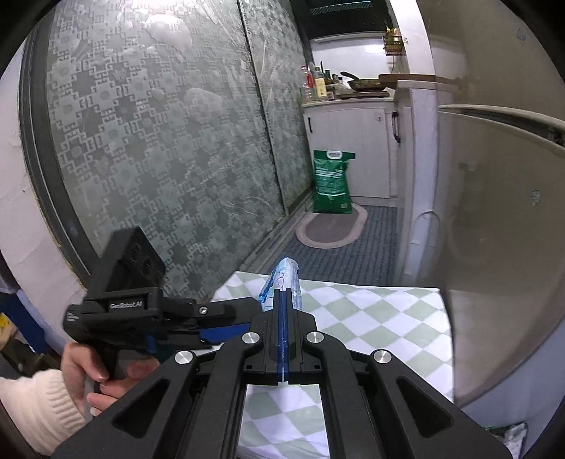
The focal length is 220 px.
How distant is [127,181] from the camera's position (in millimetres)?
447

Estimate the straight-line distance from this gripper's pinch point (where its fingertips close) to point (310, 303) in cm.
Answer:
15.5

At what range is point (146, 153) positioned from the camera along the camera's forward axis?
0.48 m

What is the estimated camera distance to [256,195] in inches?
38.27

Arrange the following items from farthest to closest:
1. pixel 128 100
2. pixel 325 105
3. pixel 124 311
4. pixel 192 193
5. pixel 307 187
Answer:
pixel 307 187 → pixel 325 105 → pixel 192 193 → pixel 128 100 → pixel 124 311

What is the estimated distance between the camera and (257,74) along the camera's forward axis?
83.0cm

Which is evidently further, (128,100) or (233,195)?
(233,195)

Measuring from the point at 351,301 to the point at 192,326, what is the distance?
0.20m

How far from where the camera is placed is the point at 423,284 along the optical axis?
511 mm

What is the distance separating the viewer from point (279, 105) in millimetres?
1105

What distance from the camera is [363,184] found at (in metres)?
1.37

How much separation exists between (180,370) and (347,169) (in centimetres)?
147.8

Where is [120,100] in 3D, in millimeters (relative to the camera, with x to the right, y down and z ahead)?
(-427, -364, 360)

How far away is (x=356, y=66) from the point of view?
1.26 m

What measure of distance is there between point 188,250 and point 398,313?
0.63m

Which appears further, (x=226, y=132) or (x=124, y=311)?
(x=226, y=132)

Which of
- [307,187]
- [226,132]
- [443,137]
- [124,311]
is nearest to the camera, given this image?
[124,311]

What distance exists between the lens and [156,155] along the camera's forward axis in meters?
0.51

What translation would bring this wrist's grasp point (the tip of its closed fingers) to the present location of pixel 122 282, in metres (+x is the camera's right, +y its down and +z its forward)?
(-0.134, 0.000, 0.012)

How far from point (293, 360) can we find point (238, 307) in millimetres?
76

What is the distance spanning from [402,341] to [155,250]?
2.039ft

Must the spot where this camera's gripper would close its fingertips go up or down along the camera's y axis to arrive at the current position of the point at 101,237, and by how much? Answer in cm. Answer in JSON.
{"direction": "up", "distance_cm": 3.9}

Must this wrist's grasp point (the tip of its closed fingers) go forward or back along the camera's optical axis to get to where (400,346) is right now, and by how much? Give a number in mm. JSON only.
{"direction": "forward", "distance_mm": 57}

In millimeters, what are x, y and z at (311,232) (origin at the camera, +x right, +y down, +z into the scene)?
(176, -31, 1275)

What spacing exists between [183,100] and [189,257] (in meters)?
0.53

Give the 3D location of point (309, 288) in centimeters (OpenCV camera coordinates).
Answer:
(3.7, 6.9, 28.9)

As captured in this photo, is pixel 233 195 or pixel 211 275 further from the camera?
pixel 233 195
